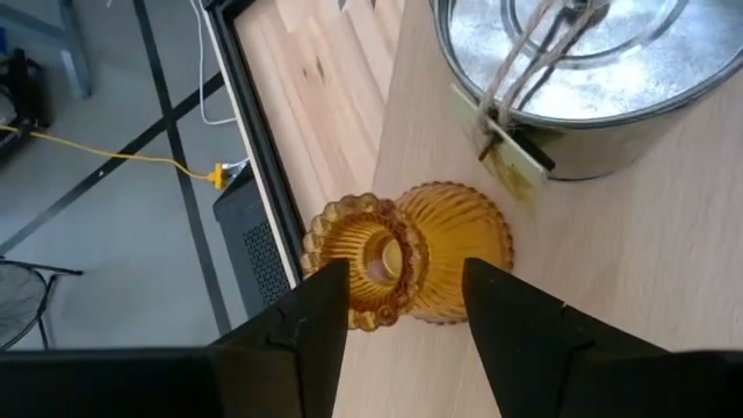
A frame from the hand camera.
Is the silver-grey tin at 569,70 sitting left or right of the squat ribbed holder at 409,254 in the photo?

right

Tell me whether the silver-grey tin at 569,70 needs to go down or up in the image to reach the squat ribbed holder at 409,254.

down

